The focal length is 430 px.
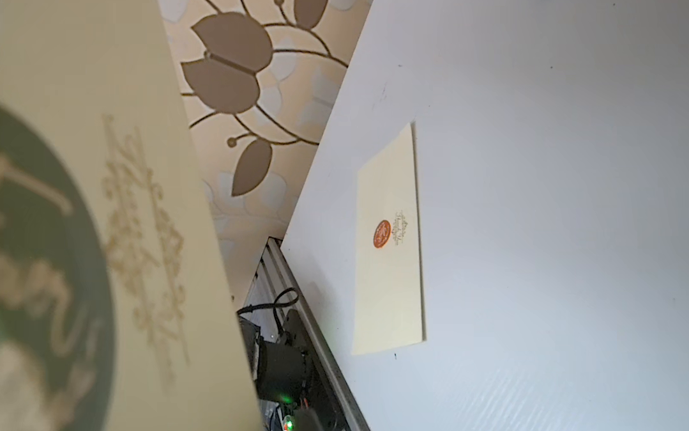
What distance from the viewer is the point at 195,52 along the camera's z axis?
0.66 meters

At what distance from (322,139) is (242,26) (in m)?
0.22

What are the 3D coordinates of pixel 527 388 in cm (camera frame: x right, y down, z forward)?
(11.0, 10.0, 30.2)

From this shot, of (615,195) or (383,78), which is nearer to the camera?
(615,195)

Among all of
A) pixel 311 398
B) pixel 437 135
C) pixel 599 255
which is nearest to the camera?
pixel 599 255

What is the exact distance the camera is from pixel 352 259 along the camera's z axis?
1.737 ft

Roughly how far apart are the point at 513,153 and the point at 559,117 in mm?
38

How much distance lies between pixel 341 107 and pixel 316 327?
31.6 centimetres

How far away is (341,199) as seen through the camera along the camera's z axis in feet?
1.96

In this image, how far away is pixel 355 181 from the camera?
1.895ft

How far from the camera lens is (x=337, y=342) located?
514mm

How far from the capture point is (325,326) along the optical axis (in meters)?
0.55

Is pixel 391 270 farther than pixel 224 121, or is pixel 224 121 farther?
pixel 224 121

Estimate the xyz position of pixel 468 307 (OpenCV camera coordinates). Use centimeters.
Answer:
(9.0, 6.5, 35.7)

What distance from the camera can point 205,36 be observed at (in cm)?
65.8

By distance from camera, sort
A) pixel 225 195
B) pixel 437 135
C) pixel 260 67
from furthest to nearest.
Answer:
1. pixel 225 195
2. pixel 260 67
3. pixel 437 135

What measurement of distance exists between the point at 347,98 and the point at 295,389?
0.40m

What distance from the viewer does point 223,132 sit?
722 millimetres

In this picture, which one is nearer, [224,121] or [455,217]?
[455,217]

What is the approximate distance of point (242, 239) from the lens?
0.81 meters

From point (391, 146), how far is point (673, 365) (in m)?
0.32

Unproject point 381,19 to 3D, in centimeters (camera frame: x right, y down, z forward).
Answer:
(4.9, -26.5, 63.4)

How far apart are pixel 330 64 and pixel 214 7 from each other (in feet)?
0.71
